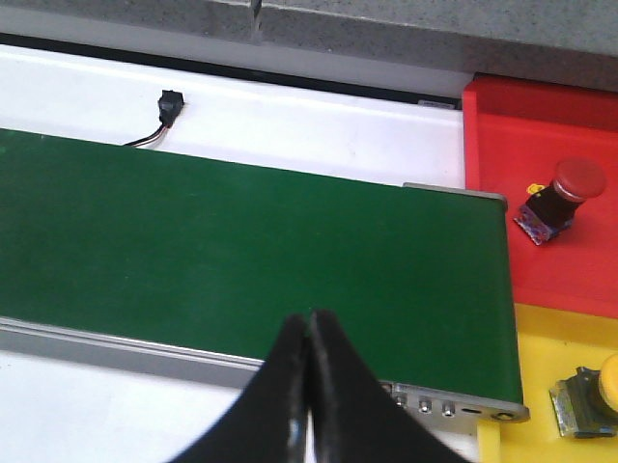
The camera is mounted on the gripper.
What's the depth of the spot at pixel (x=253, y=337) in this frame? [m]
Around 0.295 m.
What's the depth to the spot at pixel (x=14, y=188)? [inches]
Around 13.8 in.
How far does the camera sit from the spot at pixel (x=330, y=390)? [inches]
About 3.1 in from the camera.
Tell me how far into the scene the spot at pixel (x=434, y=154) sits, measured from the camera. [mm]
The spot at pixel (x=434, y=154) sits about 477 mm away.
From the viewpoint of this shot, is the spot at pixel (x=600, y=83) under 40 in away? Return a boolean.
True
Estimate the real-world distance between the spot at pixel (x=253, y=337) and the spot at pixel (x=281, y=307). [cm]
2.6 cm
